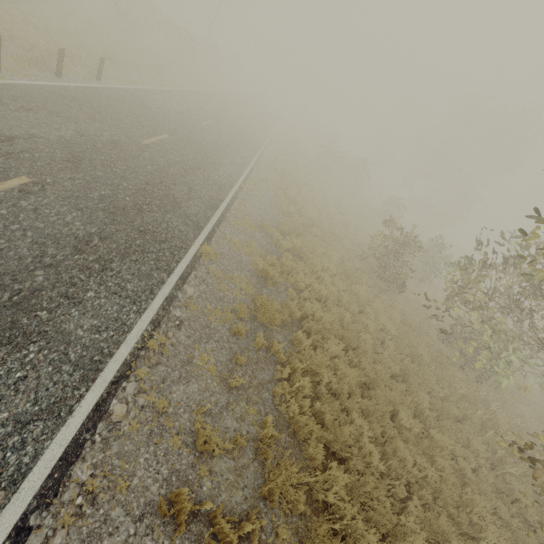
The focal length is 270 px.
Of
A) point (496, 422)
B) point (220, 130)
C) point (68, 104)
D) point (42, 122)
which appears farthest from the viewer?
point (220, 130)

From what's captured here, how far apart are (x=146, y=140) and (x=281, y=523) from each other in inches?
467

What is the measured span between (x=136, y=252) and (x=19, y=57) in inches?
396

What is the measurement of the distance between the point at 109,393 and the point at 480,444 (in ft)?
35.4

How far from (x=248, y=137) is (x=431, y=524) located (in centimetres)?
2251

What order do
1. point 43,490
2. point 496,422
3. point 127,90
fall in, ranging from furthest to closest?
point 127,90
point 496,422
point 43,490

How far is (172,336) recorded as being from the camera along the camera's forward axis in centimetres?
537

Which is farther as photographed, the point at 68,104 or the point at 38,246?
the point at 68,104

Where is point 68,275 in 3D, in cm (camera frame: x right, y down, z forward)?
(-359, 7, 480)

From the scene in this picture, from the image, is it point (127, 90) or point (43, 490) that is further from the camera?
point (127, 90)

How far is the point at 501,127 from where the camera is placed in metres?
34.2

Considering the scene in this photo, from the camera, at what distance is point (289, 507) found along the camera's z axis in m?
3.97

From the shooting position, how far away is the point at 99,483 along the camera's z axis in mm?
3363

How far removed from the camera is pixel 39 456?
313 centimetres

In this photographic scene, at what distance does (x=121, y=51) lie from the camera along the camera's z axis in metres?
16.8

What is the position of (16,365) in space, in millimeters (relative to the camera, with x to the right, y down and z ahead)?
(-3333, 1214, 3549)

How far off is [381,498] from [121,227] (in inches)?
302

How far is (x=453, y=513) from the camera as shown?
6109mm

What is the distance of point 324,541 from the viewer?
4.02m

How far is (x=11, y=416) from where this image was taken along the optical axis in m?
3.20

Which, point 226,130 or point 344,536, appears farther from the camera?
point 226,130

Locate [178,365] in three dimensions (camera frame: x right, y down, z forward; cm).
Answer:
(-172, 172, 502)
